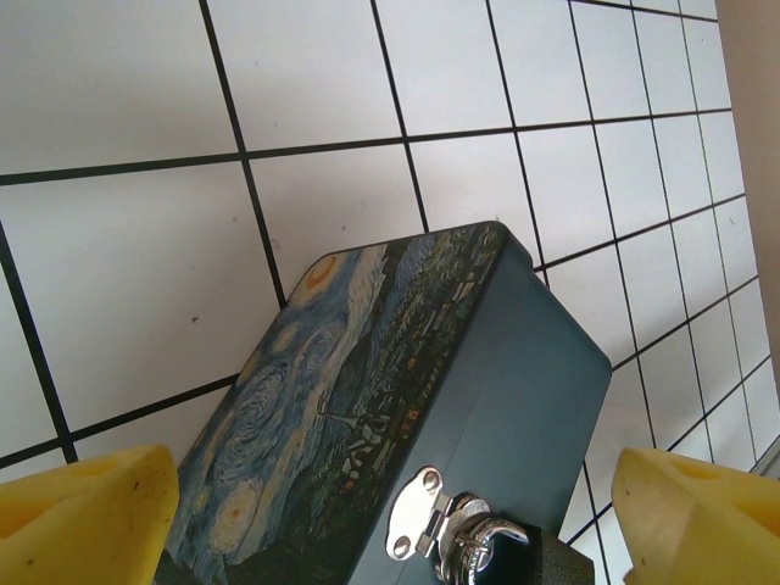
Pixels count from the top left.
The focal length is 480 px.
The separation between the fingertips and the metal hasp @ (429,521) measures 3 centimeters.
